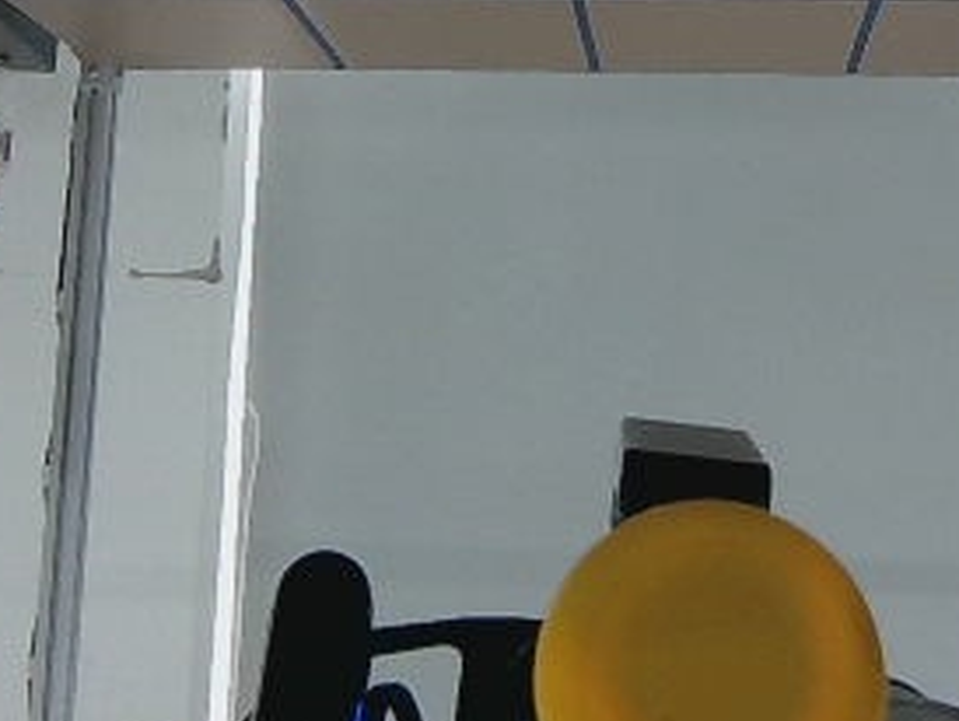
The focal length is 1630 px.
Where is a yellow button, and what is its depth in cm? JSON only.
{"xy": [708, 656], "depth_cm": 17.7}
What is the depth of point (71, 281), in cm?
147.8
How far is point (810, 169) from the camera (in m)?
2.585
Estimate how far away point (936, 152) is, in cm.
257.6
